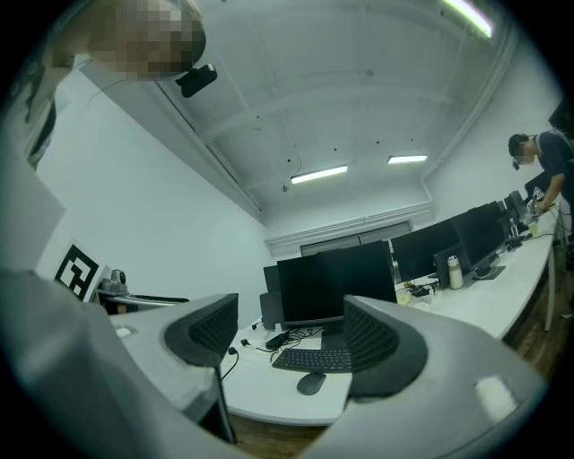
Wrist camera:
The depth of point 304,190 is 3.8 metres.
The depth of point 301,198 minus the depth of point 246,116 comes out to 2.3 metres.
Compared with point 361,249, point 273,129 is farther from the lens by 1.6 metres.
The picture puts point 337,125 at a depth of 2.1 metres.
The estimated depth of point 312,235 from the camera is 3.6 metres.
